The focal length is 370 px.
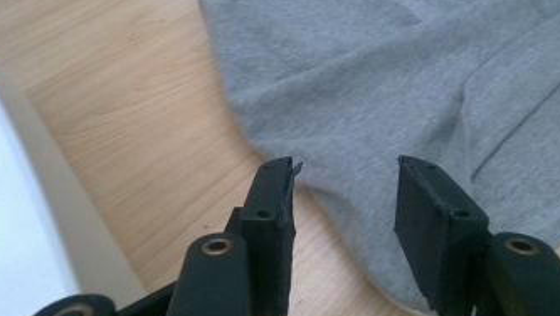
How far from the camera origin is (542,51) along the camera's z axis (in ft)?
0.787

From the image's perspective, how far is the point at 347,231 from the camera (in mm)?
181

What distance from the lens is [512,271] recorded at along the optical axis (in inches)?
2.30

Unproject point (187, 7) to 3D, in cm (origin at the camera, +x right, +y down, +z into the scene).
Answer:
(-7.5, -12.4, 30.9)

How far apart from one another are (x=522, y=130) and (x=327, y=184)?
12.8cm

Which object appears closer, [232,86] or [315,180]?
[315,180]

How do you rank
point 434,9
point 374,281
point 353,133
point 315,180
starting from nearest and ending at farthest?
point 374,281
point 315,180
point 353,133
point 434,9

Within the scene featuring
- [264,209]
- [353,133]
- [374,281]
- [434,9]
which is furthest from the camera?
[434,9]

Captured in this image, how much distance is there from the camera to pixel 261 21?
0.761ft

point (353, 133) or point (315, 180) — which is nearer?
point (315, 180)

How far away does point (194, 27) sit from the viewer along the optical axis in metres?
0.294

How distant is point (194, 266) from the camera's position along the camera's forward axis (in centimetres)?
6.6

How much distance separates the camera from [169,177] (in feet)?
0.734

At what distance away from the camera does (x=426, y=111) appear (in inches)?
8.67

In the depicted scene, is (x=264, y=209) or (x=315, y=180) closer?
(x=264, y=209)

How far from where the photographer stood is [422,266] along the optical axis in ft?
0.272

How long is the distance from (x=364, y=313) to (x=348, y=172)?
0.231 feet

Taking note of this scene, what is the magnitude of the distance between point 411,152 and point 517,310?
0.157 m

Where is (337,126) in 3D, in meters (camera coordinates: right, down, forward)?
(0.034, -0.018, 0.214)

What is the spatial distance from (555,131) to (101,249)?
0.861 feet

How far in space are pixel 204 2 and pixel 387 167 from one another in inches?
6.24

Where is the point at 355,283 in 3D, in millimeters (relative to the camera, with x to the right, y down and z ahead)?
(38, 62, 178)

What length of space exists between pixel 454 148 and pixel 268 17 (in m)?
0.140
